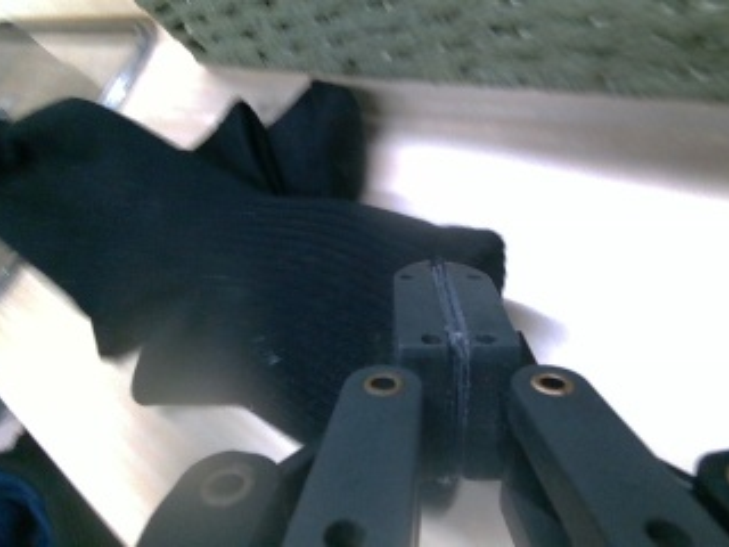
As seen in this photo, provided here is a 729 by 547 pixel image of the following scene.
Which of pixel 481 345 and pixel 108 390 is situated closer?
pixel 481 345

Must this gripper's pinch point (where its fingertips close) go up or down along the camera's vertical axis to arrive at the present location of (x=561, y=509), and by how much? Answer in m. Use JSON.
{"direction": "down", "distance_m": 0.020}

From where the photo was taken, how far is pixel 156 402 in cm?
19.3

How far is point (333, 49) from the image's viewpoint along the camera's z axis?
0.20m

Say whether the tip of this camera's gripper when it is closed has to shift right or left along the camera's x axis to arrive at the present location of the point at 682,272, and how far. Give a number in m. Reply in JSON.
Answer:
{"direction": "right", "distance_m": 0.065}

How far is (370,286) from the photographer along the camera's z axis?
0.13 m

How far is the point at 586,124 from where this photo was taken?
147 millimetres

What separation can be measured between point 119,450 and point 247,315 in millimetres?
87

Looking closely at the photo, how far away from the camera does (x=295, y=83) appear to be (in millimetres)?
228

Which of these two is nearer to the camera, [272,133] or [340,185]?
[340,185]

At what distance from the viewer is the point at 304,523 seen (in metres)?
0.05

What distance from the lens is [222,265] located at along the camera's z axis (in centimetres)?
17.9

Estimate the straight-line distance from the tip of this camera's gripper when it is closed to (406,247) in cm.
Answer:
2.3

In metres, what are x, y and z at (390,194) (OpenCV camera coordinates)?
(0.010, -0.028, 0.177)

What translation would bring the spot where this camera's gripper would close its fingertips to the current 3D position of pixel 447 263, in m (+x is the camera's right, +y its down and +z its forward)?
(0.004, -0.009, 0.005)

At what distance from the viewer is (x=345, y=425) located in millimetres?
63

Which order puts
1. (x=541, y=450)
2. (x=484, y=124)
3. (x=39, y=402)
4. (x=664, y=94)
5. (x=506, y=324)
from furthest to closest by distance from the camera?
(x=39, y=402)
(x=484, y=124)
(x=664, y=94)
(x=506, y=324)
(x=541, y=450)

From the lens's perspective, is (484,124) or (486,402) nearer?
(486,402)

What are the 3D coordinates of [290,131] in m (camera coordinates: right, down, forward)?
(-0.030, -0.059, 0.206)

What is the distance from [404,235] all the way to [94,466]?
16.3cm

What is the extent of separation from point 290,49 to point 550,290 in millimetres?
153

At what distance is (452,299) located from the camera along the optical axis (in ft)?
0.30

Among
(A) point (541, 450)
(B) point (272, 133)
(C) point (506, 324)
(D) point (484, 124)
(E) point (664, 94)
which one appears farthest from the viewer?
(B) point (272, 133)

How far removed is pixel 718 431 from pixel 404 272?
79 millimetres

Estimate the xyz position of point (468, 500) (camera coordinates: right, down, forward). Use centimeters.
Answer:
(2.5, 5.4, 11.7)

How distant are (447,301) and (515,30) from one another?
0.10 m

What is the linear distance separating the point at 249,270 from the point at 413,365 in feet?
0.34
